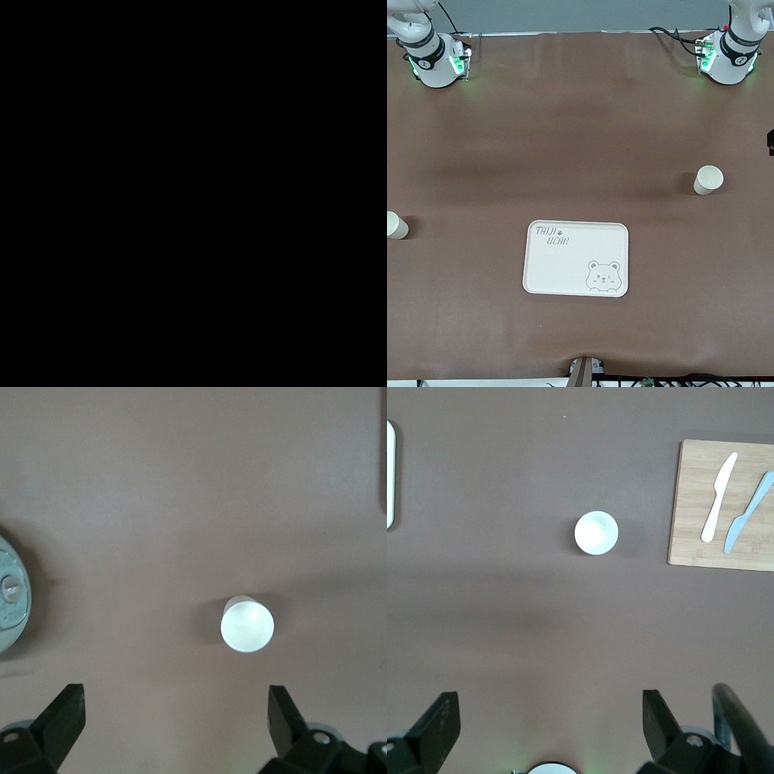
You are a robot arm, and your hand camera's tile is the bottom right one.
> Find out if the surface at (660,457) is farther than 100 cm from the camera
No
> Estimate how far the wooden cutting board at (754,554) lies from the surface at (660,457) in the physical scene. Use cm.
27.0 cm
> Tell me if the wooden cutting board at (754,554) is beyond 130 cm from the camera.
No
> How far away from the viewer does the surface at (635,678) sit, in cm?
68.4 cm
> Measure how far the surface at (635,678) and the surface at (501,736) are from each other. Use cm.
33.5 cm
